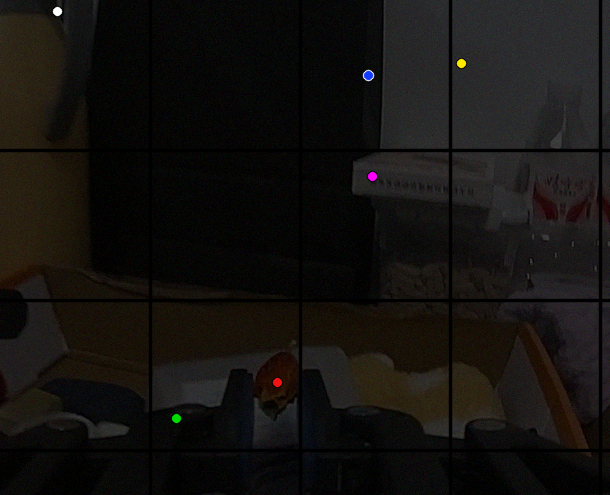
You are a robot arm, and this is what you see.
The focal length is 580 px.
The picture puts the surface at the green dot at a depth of 3.7 inches.
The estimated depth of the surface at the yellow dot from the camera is 20.0 inches.
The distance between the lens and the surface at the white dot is 15.4 inches.
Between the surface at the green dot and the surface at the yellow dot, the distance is 19.2 inches.
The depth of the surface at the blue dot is 16.8 inches.
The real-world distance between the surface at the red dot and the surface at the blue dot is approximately 13.2 inches.
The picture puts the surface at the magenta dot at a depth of 15.4 inches.
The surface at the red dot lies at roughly 5.5 inches from the camera.
